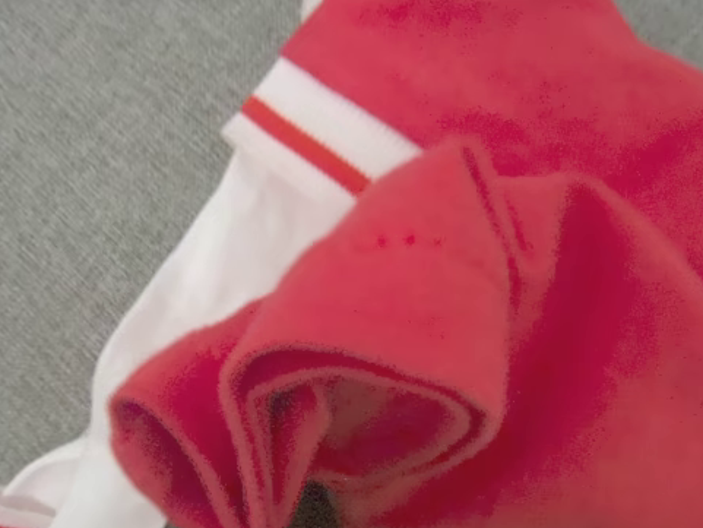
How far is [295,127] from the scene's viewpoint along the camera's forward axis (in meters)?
0.128

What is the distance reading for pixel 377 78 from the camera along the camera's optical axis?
0.418ft

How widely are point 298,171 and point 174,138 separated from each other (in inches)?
1.29

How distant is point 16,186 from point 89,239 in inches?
0.90

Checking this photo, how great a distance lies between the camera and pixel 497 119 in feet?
0.404

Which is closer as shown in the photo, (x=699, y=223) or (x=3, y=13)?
(x=699, y=223)

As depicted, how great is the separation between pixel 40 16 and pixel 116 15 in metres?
0.019

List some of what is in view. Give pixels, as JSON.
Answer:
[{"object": "crumpled red-and-white jersey garment", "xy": [696, 439]}]

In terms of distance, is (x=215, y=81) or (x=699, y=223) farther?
(x=215, y=81)

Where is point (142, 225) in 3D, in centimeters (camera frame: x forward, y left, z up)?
(14.0, 4.1, 0.8)

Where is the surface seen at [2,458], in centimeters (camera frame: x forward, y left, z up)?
(13.6, 7.1, -3.9)

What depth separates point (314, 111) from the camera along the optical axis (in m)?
0.128

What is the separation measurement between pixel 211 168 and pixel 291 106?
0.023m

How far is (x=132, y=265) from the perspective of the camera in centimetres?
13.9

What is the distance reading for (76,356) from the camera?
0.448ft

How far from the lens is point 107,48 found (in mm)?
152

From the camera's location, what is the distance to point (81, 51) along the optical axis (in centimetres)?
15.4
